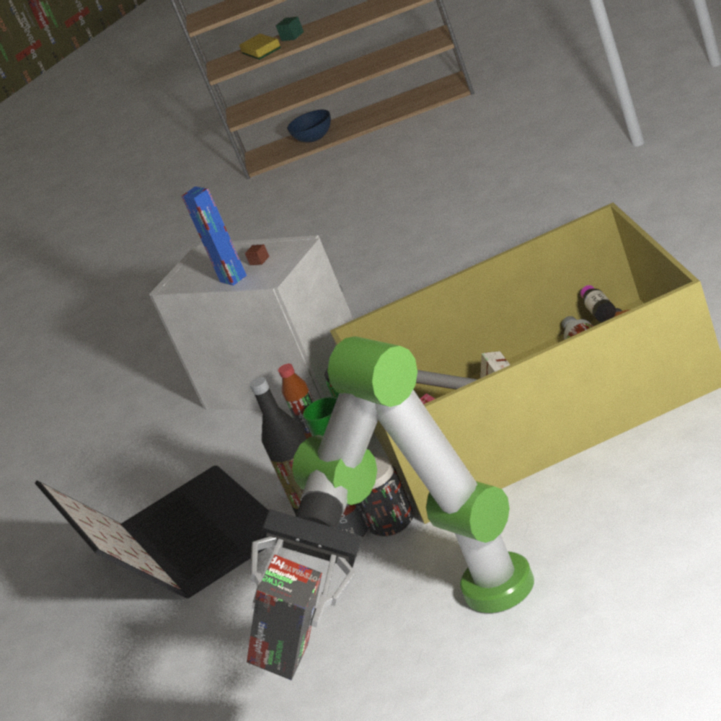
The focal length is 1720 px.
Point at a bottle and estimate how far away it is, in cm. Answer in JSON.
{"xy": [598, 303], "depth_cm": 324.2}
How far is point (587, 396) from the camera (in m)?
2.996
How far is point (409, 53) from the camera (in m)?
4.539
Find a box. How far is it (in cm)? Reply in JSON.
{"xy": [214, 235], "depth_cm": 334.7}
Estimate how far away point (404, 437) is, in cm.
257.0
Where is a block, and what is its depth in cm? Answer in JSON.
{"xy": [257, 254], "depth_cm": 342.2}
